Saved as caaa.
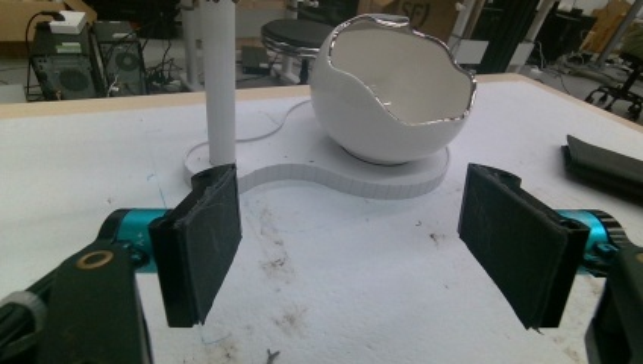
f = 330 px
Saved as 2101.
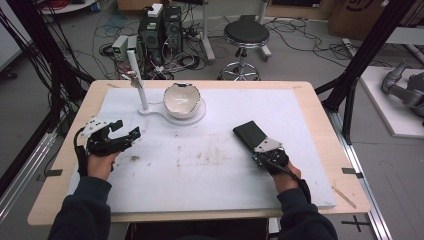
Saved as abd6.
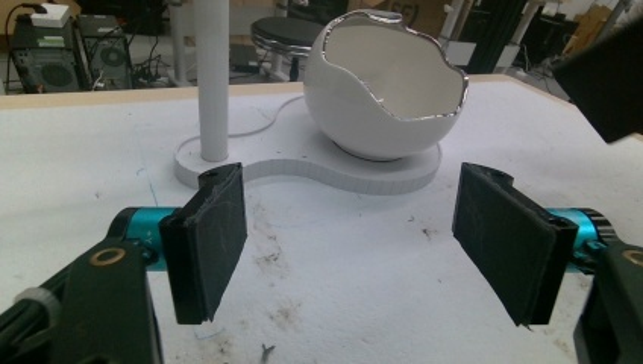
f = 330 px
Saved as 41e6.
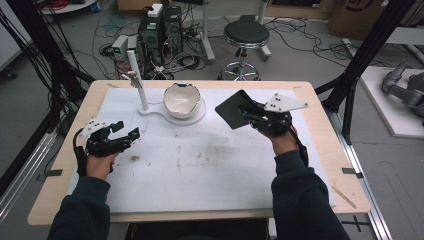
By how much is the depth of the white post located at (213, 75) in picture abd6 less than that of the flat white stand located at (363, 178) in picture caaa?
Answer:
0.057 m
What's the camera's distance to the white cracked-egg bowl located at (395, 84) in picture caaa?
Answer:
0.331 m
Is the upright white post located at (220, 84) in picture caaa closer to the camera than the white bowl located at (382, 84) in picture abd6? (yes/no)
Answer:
Yes
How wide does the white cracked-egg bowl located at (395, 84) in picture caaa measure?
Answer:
0.125 m
